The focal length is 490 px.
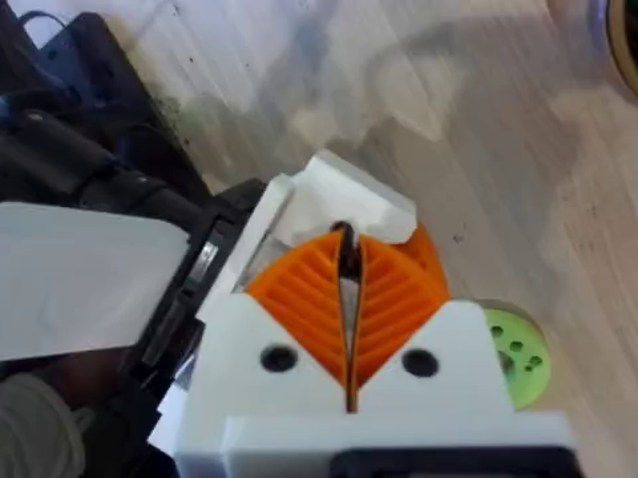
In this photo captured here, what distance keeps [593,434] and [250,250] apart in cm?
35.9

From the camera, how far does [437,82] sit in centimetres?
34.2

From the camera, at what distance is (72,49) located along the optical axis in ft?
1.326

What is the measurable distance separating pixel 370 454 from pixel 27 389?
1.314 metres

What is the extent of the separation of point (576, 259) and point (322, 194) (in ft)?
0.804

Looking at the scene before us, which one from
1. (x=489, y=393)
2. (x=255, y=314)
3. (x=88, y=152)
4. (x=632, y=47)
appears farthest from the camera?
(x=632, y=47)

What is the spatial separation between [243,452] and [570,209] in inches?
12.64

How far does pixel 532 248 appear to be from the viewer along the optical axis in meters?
0.362

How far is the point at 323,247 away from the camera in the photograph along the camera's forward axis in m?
0.181

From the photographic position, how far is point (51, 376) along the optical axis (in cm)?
126.2

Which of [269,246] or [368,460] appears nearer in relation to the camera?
[368,460]

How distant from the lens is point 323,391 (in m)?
0.124

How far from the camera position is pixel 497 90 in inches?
13.09

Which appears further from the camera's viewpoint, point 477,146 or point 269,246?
point 477,146

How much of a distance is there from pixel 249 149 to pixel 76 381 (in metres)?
1.163

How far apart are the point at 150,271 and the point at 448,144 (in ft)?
0.776

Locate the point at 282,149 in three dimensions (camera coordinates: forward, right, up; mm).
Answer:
(394, -29, 73)

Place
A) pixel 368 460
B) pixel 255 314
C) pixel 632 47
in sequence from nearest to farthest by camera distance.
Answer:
pixel 368 460, pixel 255 314, pixel 632 47

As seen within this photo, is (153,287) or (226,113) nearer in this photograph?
(153,287)

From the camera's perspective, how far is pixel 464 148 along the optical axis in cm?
35.2

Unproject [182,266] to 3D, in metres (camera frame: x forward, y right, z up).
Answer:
(0.216, -0.060, -0.012)

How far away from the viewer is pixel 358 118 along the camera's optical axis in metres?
0.368

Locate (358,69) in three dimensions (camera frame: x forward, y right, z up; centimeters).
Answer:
(35.6, 2.9, 12.5)
